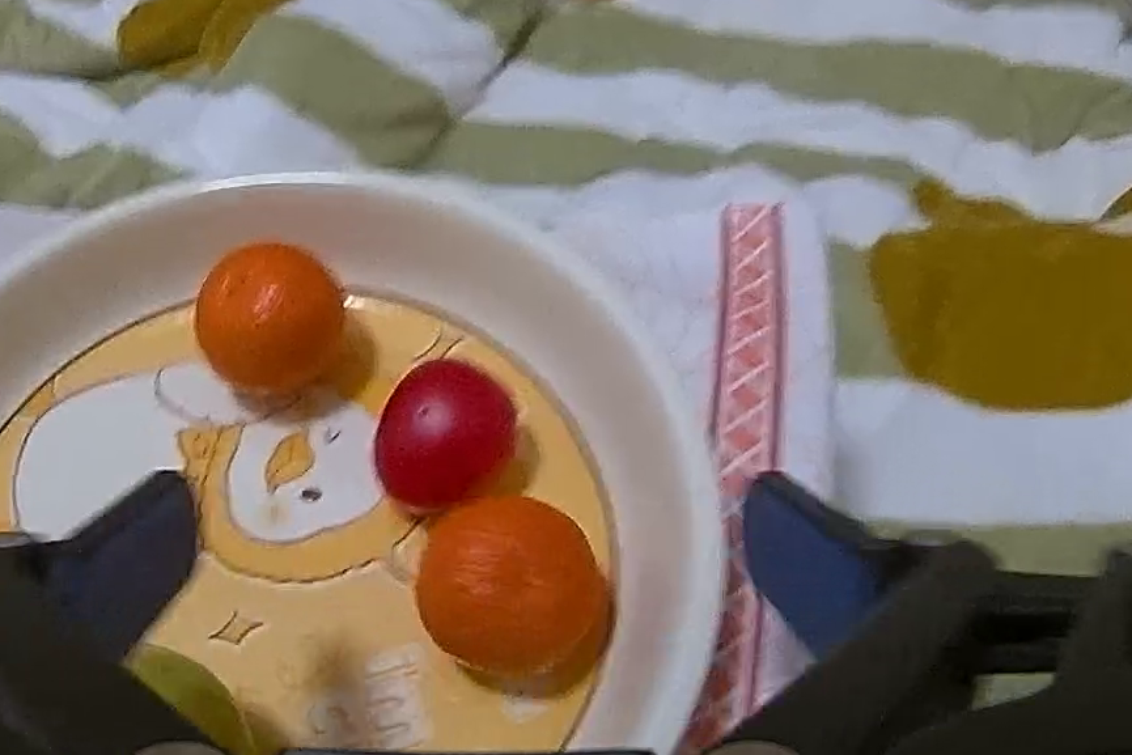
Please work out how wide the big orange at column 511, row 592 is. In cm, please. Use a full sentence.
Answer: The breadth of the big orange at column 511, row 592 is about 3.6 centimeters.
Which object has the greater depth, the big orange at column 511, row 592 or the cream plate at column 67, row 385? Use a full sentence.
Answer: Given the big orange at column 511, row 592 and the cream plate at column 67, row 385, the farther one from the lens is the cream plate.
